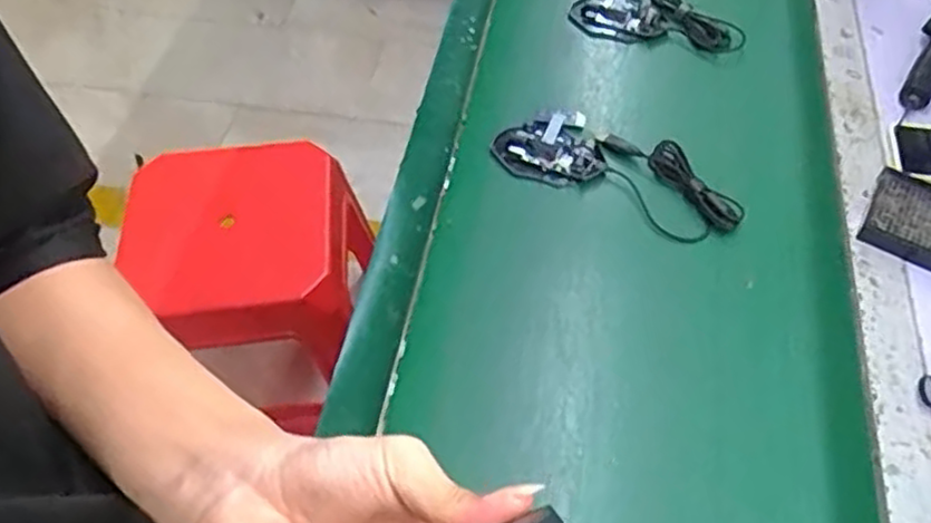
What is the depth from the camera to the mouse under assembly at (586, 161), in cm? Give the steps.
Edges: (502, 130), (739, 226)
True span across the view ≈ 26.4 cm
Apparent span = √((739 - 502)² + (226 - 130)²) = 256 px
Focal length ≈ 750 px
Distance = focal length · true span / apparent span = 750 · 26.4 / 256 = 77.3 cm
